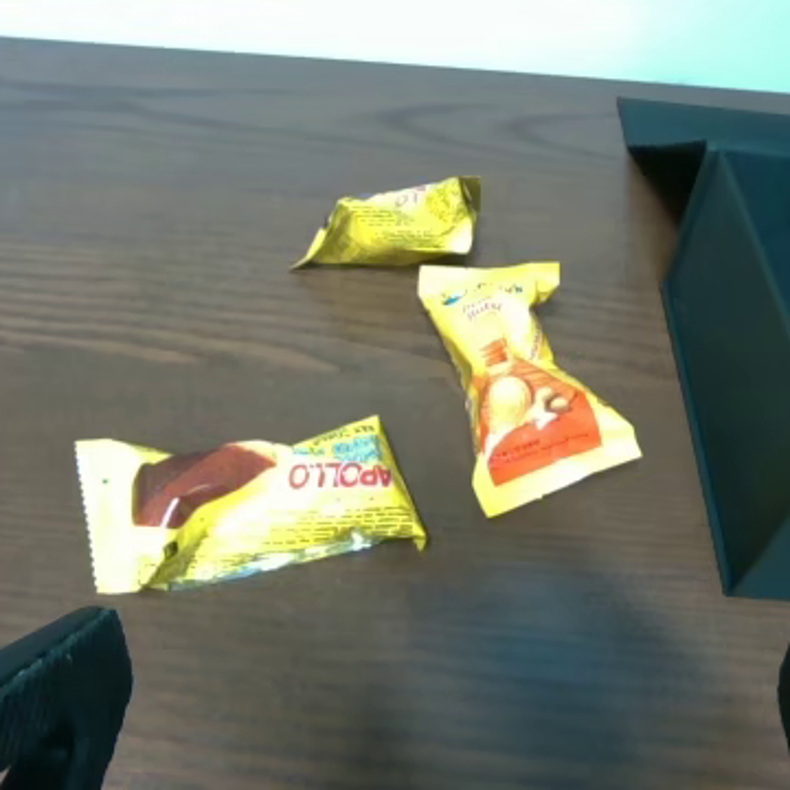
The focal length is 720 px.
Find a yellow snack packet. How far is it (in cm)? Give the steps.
Position in the image: (249, 508)
Edges: (87, 518), (406, 492)
Apparent size = √((406 - 87)² + (518 - 492)²) = 320 px
Physical size ≈ 10.4 cm
Depth = focal length · physical size / apparent size = 720 · 10.4 / 320 = 23.4 cm
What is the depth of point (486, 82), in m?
0.547
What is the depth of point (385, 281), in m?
0.365
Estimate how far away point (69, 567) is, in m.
0.244
